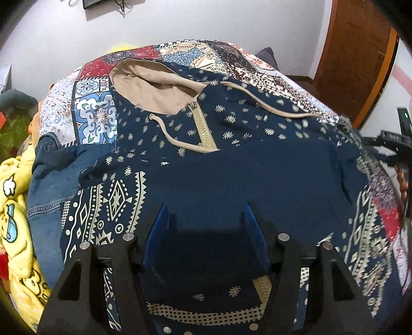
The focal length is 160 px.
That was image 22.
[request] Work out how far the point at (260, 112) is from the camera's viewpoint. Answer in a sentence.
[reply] It's 19.8 centimetres away.
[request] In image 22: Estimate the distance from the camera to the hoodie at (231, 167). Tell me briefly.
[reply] Somewhere near 16.2 centimetres.
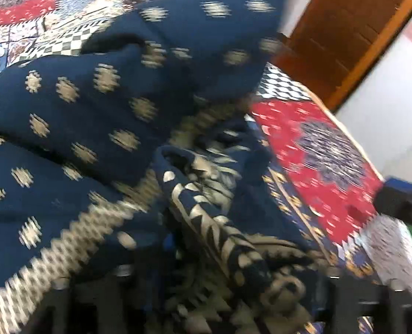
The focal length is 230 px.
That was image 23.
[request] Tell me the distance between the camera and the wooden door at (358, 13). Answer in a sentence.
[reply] It's 115.5 centimetres away.
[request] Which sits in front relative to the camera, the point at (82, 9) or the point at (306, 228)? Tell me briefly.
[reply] The point at (306, 228), I think.
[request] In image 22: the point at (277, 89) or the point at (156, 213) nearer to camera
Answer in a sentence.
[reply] That would be the point at (156, 213).
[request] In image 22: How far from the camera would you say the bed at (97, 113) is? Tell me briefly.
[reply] Approximately 27.0 centimetres.
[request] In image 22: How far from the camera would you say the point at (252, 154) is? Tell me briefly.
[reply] Looks like 16.6 centimetres.
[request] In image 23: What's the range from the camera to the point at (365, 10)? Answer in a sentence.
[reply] It's about 109.1 centimetres away.
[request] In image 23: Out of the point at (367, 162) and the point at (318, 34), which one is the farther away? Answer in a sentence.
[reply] The point at (318, 34) is the farther one.
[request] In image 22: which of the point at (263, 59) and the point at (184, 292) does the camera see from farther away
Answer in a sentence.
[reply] That would be the point at (263, 59).
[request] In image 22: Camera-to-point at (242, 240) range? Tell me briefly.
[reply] Maybe 12.3 centimetres.
